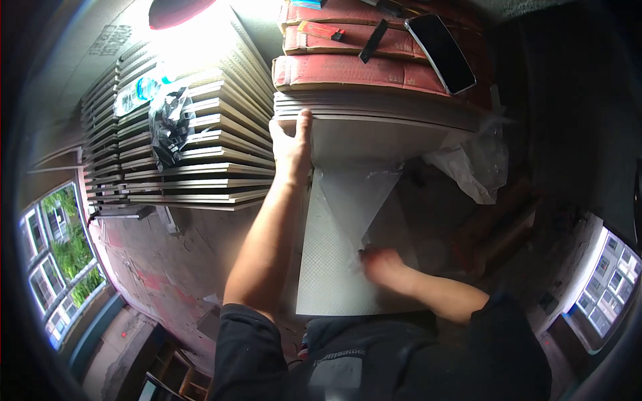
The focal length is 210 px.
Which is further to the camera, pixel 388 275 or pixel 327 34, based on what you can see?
pixel 388 275

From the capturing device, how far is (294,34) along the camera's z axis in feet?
0.848

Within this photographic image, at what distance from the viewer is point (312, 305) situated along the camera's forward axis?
21.76 inches

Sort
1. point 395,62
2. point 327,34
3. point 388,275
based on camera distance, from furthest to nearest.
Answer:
point 388,275 → point 395,62 → point 327,34

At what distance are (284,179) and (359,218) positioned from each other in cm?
26.8

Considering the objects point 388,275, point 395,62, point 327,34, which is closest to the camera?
point 327,34

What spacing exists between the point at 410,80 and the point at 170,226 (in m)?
1.643

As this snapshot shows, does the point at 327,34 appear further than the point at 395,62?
No

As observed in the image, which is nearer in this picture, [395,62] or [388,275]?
[395,62]

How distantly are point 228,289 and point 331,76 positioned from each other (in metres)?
0.364

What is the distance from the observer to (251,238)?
0.932 ft

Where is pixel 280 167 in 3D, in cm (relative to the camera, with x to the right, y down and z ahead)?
(-9.3, -6.1, 32.9)

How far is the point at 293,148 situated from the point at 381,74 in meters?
0.188

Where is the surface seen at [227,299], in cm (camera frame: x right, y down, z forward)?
(-16.9, 14.8, 26.2)

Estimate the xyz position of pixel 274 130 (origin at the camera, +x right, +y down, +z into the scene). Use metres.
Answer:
(-0.115, -0.135, 0.354)

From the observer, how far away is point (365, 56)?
0.268 metres

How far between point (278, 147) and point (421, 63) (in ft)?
0.966

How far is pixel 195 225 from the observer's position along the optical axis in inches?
50.06

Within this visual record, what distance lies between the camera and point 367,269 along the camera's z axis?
44.8cm

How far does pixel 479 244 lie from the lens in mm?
1277

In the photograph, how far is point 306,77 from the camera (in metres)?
0.282

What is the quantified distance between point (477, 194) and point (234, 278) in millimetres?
590

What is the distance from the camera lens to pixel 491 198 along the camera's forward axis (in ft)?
1.533
